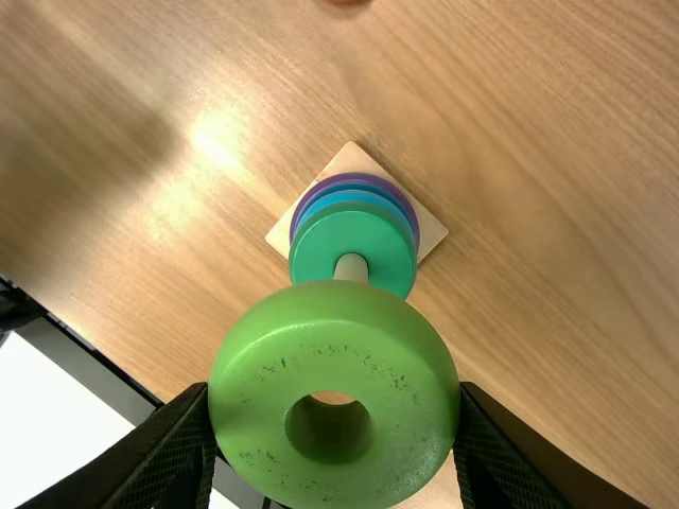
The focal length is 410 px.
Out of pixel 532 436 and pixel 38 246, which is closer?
pixel 532 436

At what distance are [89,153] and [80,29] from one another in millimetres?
78

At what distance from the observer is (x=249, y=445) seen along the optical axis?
0.09 m

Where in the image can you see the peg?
(351, 267)

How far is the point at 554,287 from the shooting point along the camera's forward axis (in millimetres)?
279

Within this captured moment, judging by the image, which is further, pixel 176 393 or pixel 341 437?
pixel 176 393

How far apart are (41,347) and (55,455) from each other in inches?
3.94

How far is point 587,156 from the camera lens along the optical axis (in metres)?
0.26

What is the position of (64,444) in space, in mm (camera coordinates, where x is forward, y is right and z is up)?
(349, -230, -162)

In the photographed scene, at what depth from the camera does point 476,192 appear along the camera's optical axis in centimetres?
26.8

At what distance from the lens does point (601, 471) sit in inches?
12.20

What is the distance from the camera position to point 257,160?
274mm

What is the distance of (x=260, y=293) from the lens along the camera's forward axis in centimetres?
29.6

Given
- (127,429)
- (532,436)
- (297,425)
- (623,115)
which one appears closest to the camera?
(532,436)

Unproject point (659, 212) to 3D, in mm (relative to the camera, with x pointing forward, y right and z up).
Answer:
(262, 210, 28)

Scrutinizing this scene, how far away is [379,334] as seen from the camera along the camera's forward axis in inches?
2.99

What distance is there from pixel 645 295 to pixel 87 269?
39.4cm

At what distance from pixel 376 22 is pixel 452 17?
4.6cm
